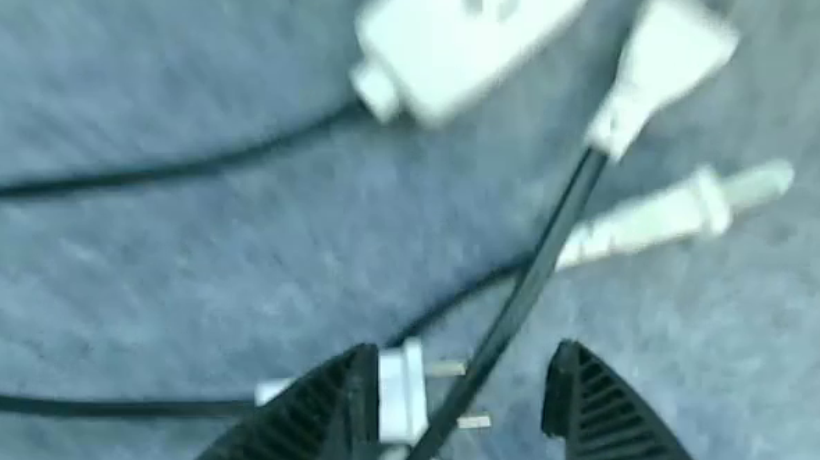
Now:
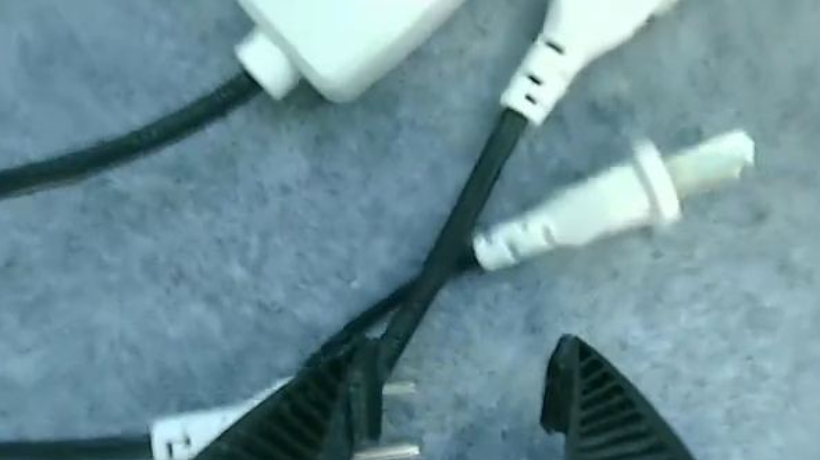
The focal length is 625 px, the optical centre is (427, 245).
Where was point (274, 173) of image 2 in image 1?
[370, 180]
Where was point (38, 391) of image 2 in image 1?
[146, 357]
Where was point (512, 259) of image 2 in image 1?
[575, 261]
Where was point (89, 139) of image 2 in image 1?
[208, 140]
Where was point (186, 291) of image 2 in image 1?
[283, 275]
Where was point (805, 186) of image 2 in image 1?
out of view
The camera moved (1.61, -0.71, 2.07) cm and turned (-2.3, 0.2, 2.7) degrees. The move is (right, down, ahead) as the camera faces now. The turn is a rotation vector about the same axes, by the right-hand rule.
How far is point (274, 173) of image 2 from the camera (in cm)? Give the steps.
Same point in image 1: (370, 180)
Lens distortion: small
Without the rotation = (370, 180) rotated by (2.3, -0.2, -2.7) degrees = (364, 157)
Disparity in x = 364 - 274 = 90 px
Pixels from centre = 364 - 427 = -63 px
Depth = (focal length * move right - pixels from centre * move ahead) / disparity = (625 * 1.61 - (-63) * 2.07) / 90 = (1006.25 - (-130.41)) / 90 = 1136.66 / 90 = 12.6 cm
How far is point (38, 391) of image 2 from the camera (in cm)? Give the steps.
Same point in image 1: (146, 357)
Lens distortion: small
Without the rotation = (146, 357) rotated by (2.3, -0.2, -2.7) degrees = (150, 344)
Disparity in x = 150 - 38 = 112 px
Pixels from centre = 150 - 427 = -277 px
Depth = (focal length * move right - pixels from centre * move ahead) / disparity = (625 * 1.61 - (-277) * 2.07) / 112 = (1006.25 - (-573.39)) / 112 = 1579.64 / 112 = 14.1 cm
